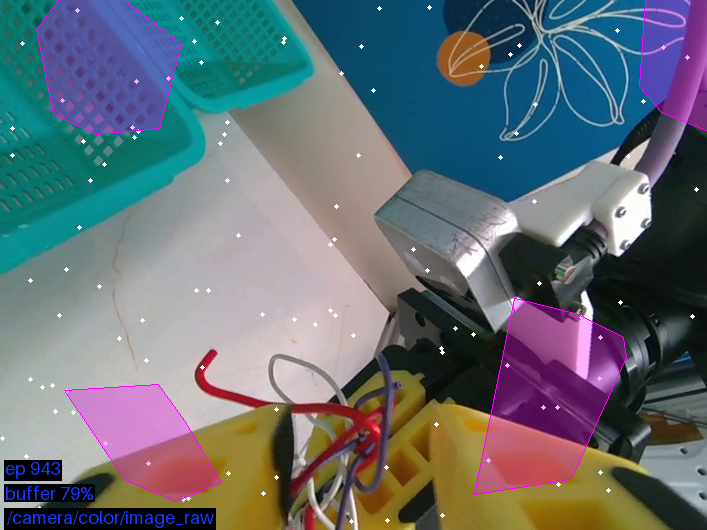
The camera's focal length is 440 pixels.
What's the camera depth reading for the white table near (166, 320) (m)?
0.366m
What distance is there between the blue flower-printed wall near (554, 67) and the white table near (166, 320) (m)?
0.486m
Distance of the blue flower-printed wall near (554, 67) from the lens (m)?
0.487m
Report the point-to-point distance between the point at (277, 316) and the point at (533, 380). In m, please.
0.352m
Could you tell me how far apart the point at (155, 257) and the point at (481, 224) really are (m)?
0.341m
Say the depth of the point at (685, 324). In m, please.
0.185m
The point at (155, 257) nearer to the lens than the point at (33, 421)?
No
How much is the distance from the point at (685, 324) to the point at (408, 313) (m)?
0.120m
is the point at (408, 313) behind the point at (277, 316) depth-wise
No
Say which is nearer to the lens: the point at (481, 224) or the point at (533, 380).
The point at (481, 224)
